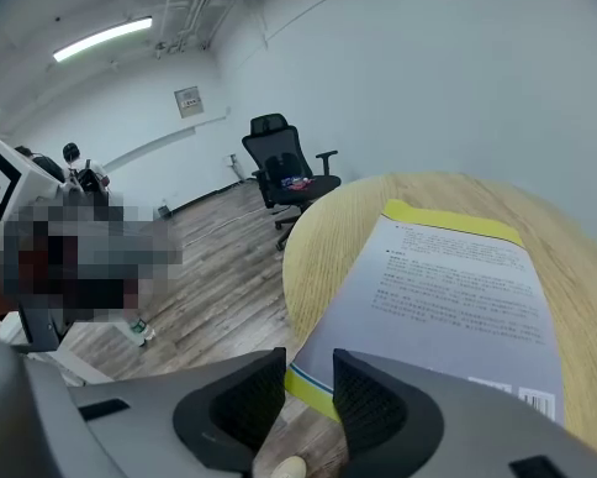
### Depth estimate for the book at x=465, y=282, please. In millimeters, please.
Close to 123 mm.

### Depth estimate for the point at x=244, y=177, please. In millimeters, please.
Close to 4112 mm.

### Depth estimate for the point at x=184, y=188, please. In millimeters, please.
Close to 3525 mm.

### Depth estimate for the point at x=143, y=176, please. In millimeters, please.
Close to 2972 mm.

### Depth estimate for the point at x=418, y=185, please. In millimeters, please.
Close to 349 mm.

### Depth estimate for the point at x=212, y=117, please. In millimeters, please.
Close to 3357 mm.

